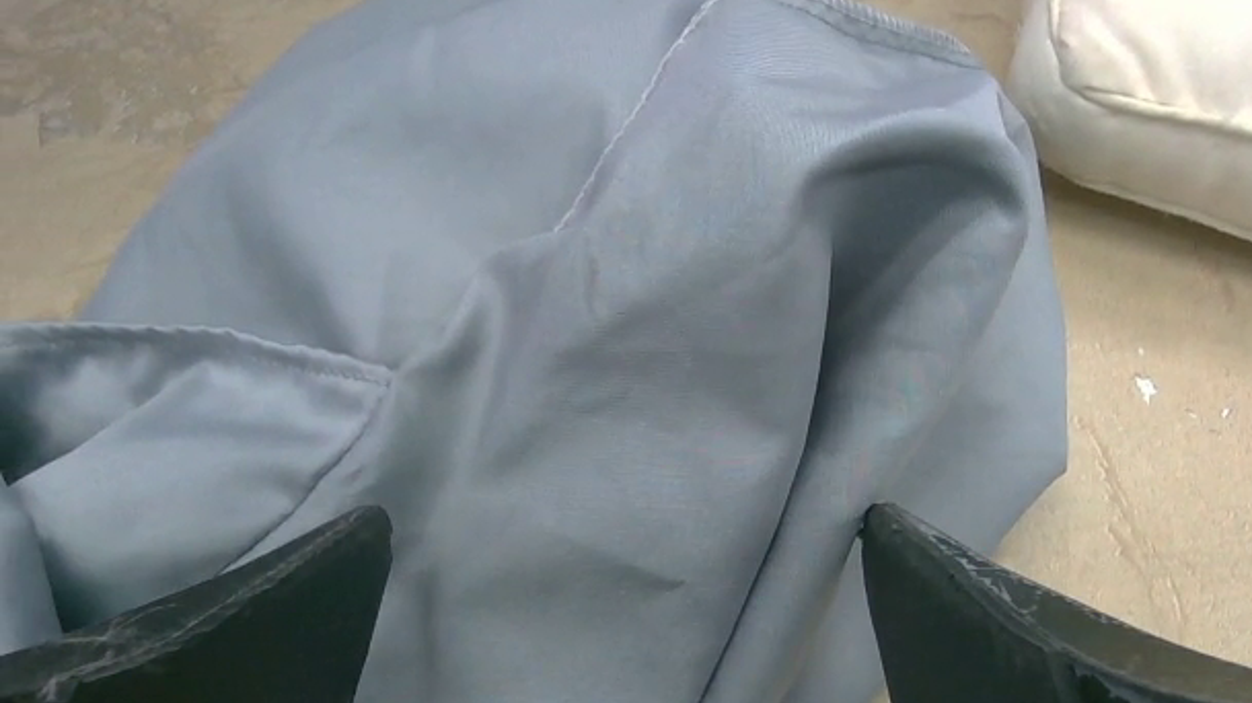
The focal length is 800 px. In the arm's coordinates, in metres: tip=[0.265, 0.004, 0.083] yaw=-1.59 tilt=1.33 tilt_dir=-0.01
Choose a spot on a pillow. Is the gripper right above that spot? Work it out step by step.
Pillow: at (1162, 79)
Where the gripper would land: (624, 523)
Offset right in the picture ≈ 0.139 m
Offset up in the picture ≈ 0.122 m
Picture right, in the arm's axes = (cos(yaw), sin(yaw)) = (cos(-1.59), sin(-1.59)) = (-0.019, -1.000)
Picture up, in the arm's axes = (-sin(yaw), cos(yaw)) = (1.000, -0.019)
Move = offset right × picture right + offset up × picture up = 0.139 × (-0.019, -1.000) + 0.122 × (1.000, -0.019) = (0.119, -0.141) m
New position = tip + move = (0.265, 0.004) + (0.119, -0.141) = (0.384, -0.137) m
Length of the move = √(0.119² + (-0.141)²) = 0.185 m
Lined up (within 0.02 m)? 0.185 ≥ 0.02, so no
